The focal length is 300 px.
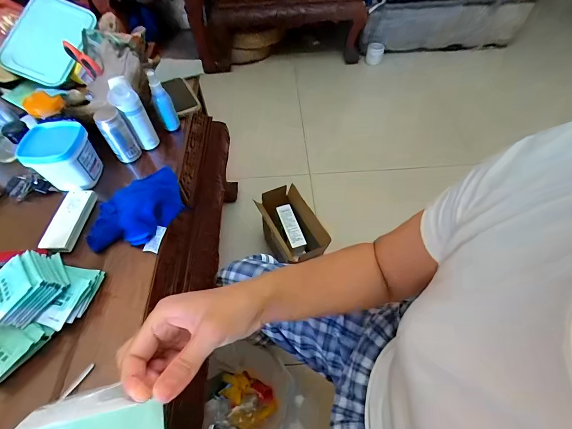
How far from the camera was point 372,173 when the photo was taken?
1432 millimetres

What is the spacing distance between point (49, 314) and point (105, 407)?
0.292 m

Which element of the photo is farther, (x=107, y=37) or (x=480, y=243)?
(x=107, y=37)

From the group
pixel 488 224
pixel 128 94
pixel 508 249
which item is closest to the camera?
pixel 508 249

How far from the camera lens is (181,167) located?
0.718 meters

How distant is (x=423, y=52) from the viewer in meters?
2.095

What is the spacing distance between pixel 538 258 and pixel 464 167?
1.503 m

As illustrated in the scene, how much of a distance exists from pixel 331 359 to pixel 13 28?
87.7cm

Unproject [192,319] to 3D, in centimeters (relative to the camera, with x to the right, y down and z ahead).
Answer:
(-7.7, 8.5, 24.0)

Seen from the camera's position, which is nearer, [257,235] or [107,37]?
[107,37]

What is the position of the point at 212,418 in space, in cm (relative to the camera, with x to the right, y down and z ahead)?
(-19.2, 53.4, 77.2)

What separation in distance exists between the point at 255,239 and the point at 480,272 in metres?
1.557

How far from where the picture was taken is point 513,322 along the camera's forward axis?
185mm

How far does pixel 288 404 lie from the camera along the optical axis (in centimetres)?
85.6

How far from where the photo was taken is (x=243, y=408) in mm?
808

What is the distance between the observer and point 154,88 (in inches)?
23.50

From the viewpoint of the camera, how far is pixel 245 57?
2.008 m

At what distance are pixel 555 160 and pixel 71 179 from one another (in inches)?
26.92

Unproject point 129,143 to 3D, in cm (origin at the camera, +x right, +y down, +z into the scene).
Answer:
(-32.3, -14.7, 61.0)

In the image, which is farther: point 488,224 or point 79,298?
point 79,298

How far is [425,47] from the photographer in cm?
205.3

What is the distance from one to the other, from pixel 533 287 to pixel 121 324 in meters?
0.494

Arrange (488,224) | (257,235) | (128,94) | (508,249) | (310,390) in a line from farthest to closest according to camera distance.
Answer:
(257,235)
(310,390)
(128,94)
(488,224)
(508,249)
